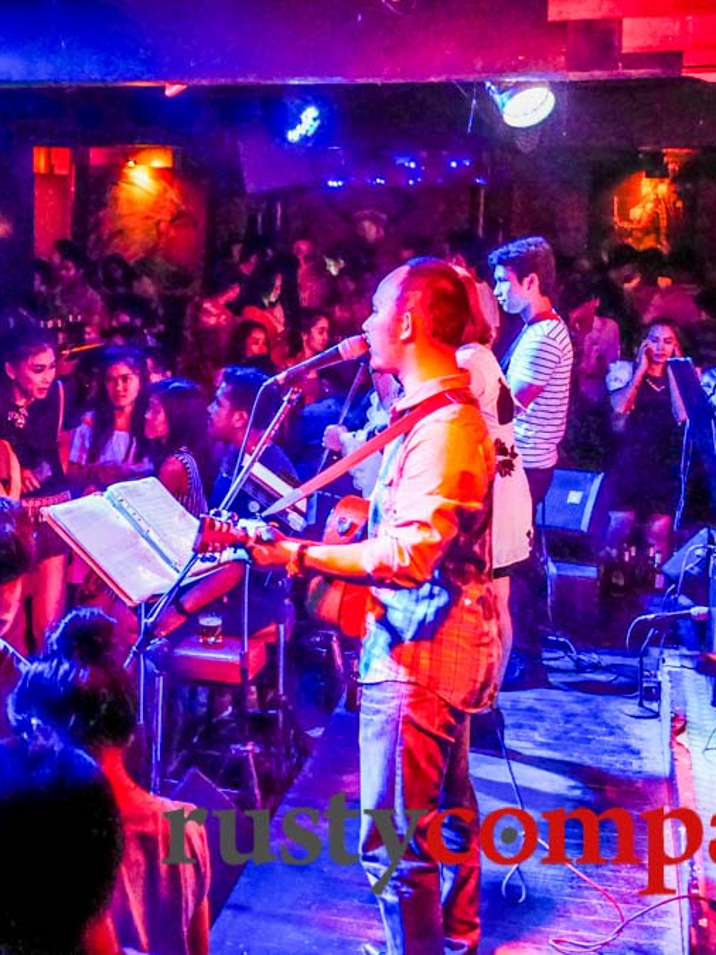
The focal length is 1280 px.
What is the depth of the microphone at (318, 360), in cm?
381.6
